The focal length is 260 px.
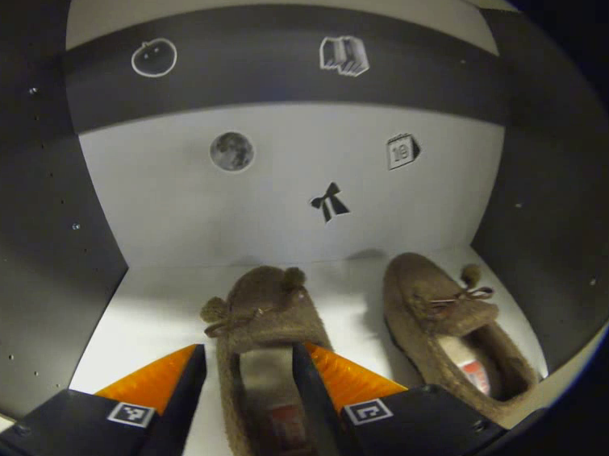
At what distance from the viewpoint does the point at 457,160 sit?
27.0cm

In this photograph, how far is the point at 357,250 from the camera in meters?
0.328

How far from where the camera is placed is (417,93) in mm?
216

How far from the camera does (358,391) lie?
0.275 feet

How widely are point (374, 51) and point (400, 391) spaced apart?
0.282 meters

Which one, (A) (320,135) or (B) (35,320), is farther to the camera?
(A) (320,135)

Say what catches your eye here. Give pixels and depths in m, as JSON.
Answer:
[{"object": "cabinet shelf", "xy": [151, 320], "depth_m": 0.220}]

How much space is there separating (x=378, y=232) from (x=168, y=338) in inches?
10.78

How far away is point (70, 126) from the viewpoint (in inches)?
6.28

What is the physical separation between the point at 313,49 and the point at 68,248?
1.028ft

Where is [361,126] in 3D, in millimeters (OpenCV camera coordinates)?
(61, -110, 233)

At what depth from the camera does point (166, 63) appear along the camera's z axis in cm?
16.0

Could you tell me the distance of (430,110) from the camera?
22.9 centimetres

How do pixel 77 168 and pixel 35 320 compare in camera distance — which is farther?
pixel 77 168

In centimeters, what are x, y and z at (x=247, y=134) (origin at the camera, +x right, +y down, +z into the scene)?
(-4.9, -9.9, 21.9)

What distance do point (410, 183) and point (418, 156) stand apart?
36 millimetres

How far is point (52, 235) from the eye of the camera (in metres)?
0.145

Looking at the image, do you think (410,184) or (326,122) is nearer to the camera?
(326,122)
